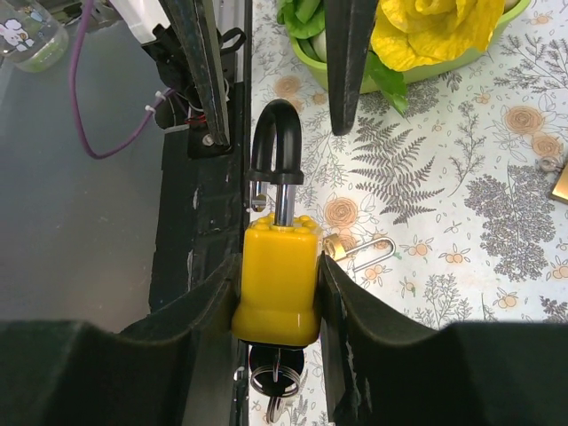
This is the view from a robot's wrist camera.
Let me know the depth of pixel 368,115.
45.3 cm
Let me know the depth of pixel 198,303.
9.1 cm
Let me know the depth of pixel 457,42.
33.8 cm
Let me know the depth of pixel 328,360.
11.1 cm
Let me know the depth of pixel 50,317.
46.3 cm
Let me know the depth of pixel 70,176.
55.2 cm
